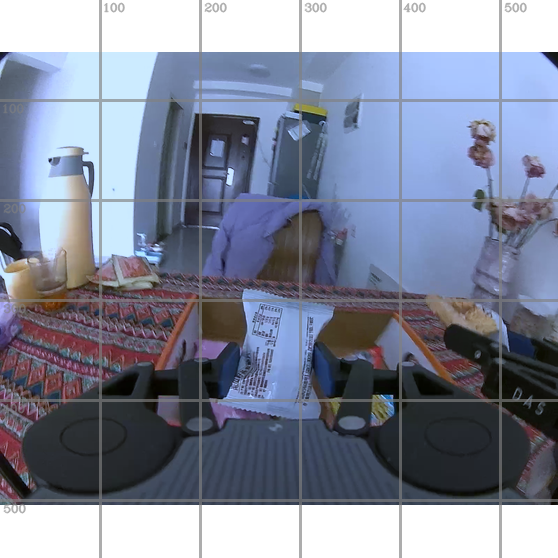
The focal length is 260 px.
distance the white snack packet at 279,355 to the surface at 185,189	4.708 metres.
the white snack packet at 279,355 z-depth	0.141 metres.
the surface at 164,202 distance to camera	3.444 metres.
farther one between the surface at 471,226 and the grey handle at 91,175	The surface at 471,226.
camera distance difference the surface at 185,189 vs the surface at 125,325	3.842 metres.
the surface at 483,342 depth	0.121 metres.
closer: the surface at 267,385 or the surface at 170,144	The surface at 267,385.
